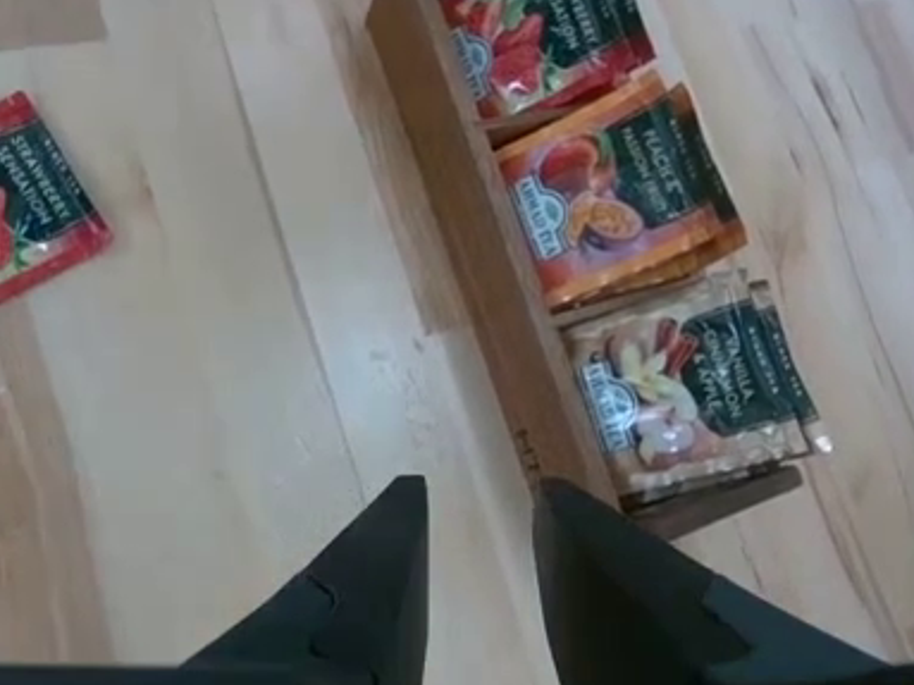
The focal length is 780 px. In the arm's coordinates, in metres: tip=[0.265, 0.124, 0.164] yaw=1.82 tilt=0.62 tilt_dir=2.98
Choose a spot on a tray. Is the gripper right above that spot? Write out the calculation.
Tray: at (466, 163)
Spot straight below the gripper: (301, 517)
Error right in the image ≈ 0.053 m
Error up in the image ≈ 0.130 m
Image right, in the arm's axes = (cos(yaw), sin(yaw)) = (cos(1.82), sin(1.82)) = (-0.247, 0.969)
Image up, in the arm's axes = (-sin(yaw), cos(yaw)) = (-0.969, -0.247)
Move = error right · image right + error up · image up = 0.053 · (-0.247, 0.969) + 0.130 · (-0.969, -0.247) = (-0.139, 0.019) m
Target = tip + move = (0.265, 0.124) + (-0.139, 0.019) = (0.126, 0.143) m
Length of the move = √((-0.139)² + 0.019²) = 0.140 m
Lined up (within 0.02 m)? 0.140 ≥ 0.02, so no
